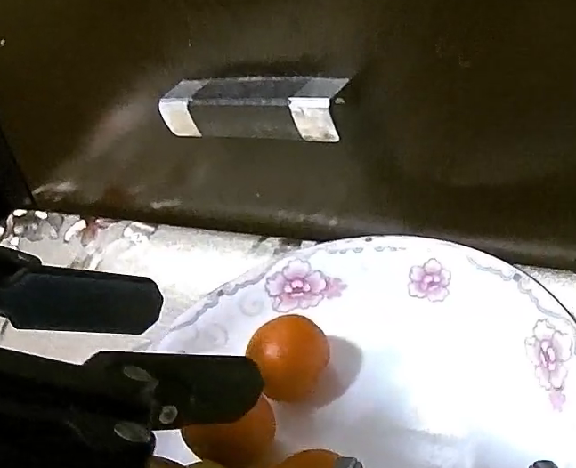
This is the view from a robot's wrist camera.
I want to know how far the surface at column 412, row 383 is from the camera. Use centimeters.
23.6
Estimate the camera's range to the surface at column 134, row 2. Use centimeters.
28.4
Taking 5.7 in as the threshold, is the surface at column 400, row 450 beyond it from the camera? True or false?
true
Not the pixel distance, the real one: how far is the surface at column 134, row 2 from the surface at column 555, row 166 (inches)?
7.7
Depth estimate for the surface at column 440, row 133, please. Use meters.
0.247
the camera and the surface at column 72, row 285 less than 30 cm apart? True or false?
true
